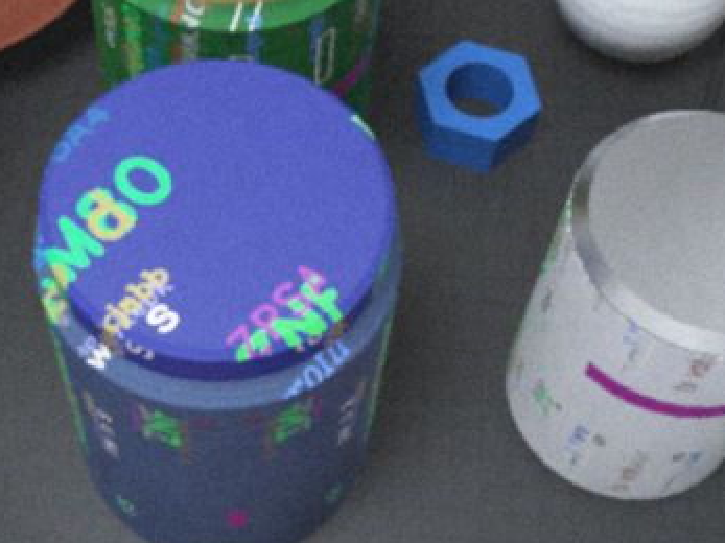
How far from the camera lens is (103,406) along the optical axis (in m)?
0.34

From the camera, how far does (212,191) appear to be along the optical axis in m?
0.32

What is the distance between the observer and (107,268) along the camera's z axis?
0.31 meters

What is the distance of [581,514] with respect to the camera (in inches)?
17.15

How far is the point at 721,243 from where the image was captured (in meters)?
0.36

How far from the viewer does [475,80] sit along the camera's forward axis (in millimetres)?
503

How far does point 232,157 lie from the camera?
1.062 ft

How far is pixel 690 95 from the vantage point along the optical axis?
1.702 feet
